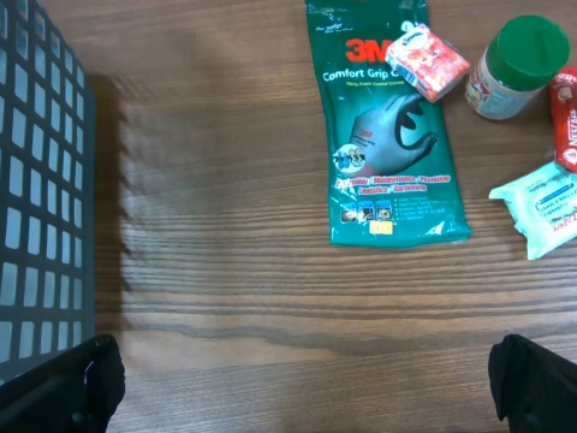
Input: Estimate the distance between the camera and the point at x=36, y=101. Use a full sentence.
Output: The photo places the point at x=36, y=101 at a depth of 30.9cm.
Input: From where this photo was taken, how far away is the point at x=53, y=369? Tell me briefly.
Output: The point at x=53, y=369 is at a depth of 7.6cm.
Input: the point at x=379, y=363 vs the point at x=42, y=356, which is further away
Use a full sentence.
Output: Ranking the point at x=379, y=363 and the point at x=42, y=356 by depth, the farther comes out as the point at x=379, y=363.
Input: Work out how far the point at x=341, y=288 is from the point at x=379, y=363. Tell me briefly.
Output: The point at x=341, y=288 and the point at x=379, y=363 are 7.8cm apart.
